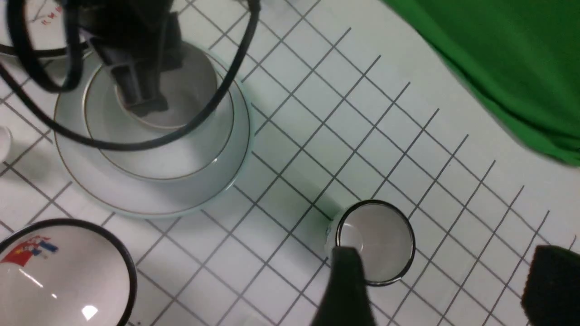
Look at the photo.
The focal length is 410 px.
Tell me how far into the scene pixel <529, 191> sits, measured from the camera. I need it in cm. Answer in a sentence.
Measured from the camera, pixel <529, 191> is 51.3 centimeters away.
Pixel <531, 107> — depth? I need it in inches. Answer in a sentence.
The camera sees pixel <531, 107> at a depth of 19.7 inches.
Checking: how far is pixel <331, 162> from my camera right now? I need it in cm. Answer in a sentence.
The range from the camera to pixel <331, 162> is 45.2 centimeters.
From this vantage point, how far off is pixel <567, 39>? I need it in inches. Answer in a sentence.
The camera sees pixel <567, 39> at a depth of 16.2 inches.
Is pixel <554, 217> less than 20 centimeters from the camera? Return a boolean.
False
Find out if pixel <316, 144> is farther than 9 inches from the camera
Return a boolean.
True
